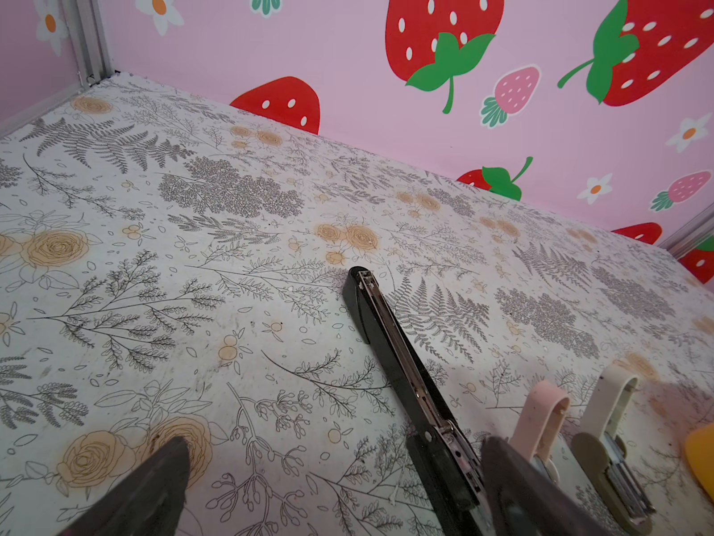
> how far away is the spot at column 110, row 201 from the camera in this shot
10.6 inches
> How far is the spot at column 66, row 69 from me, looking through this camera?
16.7 inches
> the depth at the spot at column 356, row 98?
20.6 inches
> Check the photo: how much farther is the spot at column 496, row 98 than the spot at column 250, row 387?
13.3 inches
